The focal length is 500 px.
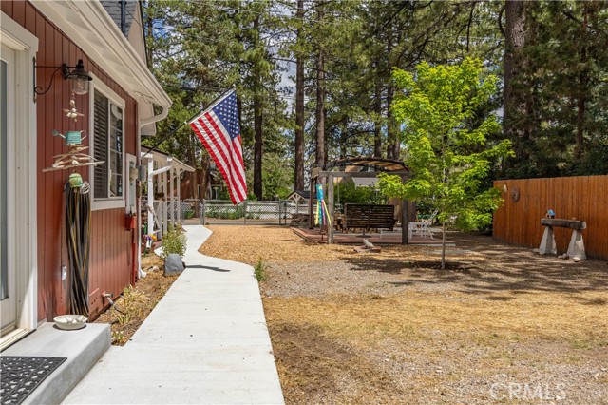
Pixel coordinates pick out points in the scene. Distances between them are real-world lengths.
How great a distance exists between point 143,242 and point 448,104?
24.8ft

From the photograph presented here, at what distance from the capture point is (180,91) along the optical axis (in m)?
29.3

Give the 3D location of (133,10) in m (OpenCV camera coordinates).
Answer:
(-2.41, -2.71, 7.09)

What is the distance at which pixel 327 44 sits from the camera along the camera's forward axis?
2805 centimetres

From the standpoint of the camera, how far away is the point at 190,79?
98.8ft

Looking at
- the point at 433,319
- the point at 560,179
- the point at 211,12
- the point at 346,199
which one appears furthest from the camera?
the point at 211,12

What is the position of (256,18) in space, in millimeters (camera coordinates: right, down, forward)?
(-2893, -11084, 30172)

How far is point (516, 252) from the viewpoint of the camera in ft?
42.2

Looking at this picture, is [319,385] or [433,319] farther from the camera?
[433,319]

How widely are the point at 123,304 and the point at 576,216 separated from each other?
10.4 meters

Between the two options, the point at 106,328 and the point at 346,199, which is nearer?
the point at 106,328

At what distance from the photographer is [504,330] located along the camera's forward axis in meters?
5.31

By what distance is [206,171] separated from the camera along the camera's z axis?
37.7 m

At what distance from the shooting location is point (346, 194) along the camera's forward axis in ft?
73.4

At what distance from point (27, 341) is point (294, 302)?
3647 mm

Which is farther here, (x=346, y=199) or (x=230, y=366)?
(x=346, y=199)

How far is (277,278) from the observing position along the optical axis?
28.2 ft

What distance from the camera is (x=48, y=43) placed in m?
4.06

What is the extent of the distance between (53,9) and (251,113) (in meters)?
31.3

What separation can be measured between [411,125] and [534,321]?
4.69 meters

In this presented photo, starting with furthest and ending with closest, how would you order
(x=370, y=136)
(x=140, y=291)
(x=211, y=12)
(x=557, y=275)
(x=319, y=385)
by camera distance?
1. (x=370, y=136)
2. (x=211, y=12)
3. (x=557, y=275)
4. (x=140, y=291)
5. (x=319, y=385)

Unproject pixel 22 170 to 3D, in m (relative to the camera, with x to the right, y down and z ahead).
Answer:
(-2.04, -0.23, 3.63)

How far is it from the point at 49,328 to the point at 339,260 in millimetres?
7709
